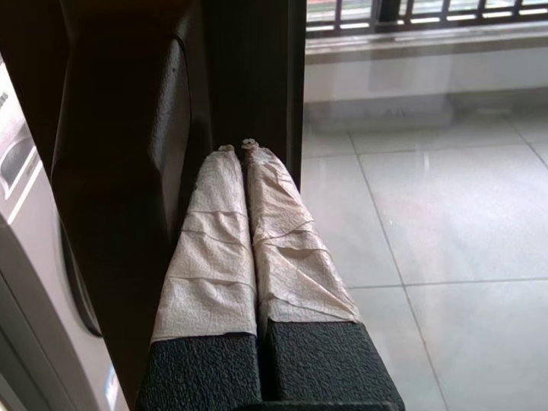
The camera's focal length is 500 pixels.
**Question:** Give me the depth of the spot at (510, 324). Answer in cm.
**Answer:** 134.7 cm

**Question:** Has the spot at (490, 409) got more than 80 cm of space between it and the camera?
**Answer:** yes

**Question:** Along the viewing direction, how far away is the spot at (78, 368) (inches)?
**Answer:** 29.5 in

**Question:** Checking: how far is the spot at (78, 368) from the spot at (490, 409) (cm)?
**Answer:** 91.8 cm

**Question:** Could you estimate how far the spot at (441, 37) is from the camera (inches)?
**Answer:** 75.7 in

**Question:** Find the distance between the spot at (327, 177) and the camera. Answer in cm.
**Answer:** 173.1 cm

